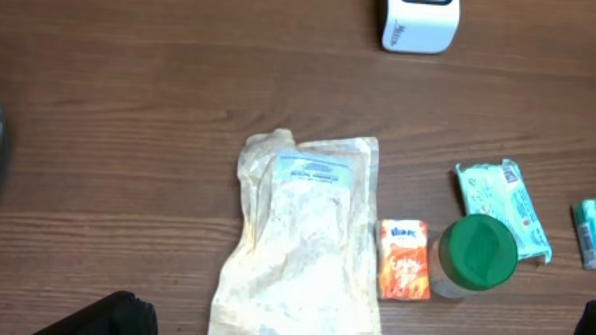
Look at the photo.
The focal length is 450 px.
The packet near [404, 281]: which way does the pale pouch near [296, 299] have to move to get there, right or left? Return JSON.
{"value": "right"}
Does a 22 in forward stroke of the gripper leave the fingertips short of the packet? Return JSON.
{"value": false}
